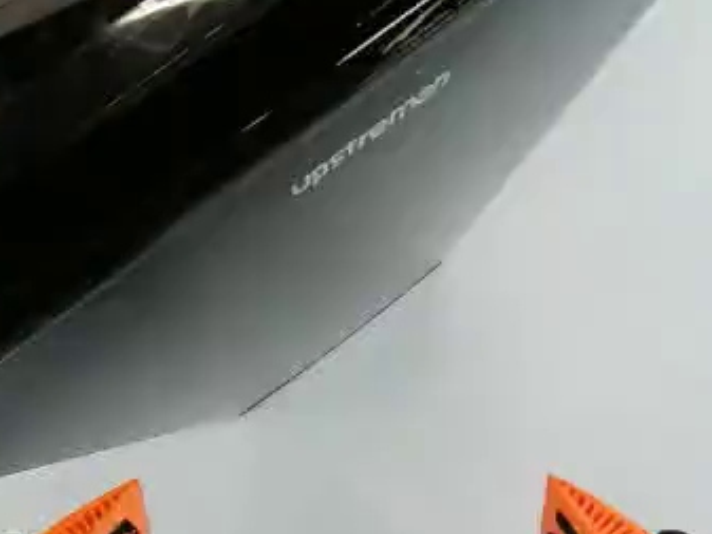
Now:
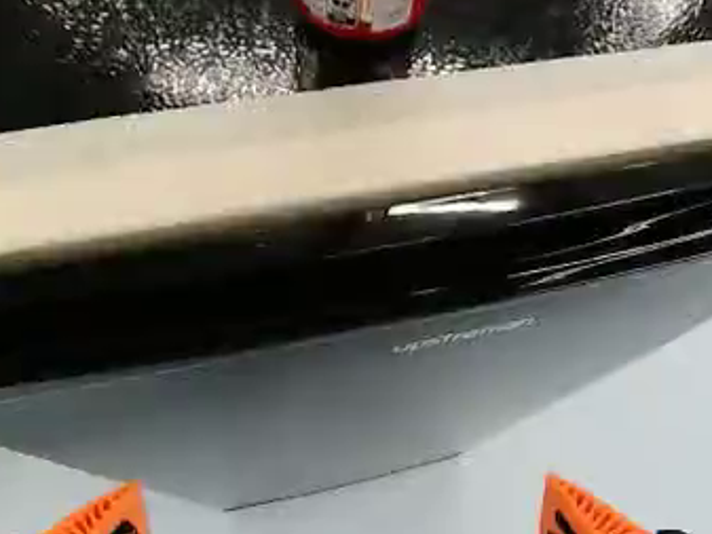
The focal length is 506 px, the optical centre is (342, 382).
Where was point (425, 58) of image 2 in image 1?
out of view
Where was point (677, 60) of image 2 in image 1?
out of view
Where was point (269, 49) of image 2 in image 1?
out of view
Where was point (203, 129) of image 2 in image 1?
out of view
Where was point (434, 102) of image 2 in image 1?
out of view
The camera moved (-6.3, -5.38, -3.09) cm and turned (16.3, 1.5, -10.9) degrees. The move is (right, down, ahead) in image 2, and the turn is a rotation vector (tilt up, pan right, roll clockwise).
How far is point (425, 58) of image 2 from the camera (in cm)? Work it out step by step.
Same point in image 1: out of view, so can't triangulate
Depth by eye: about 21.3 cm
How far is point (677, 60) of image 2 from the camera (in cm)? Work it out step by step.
Same point in image 1: out of view, so can't triangulate
Depth by eye: about 21.9 cm
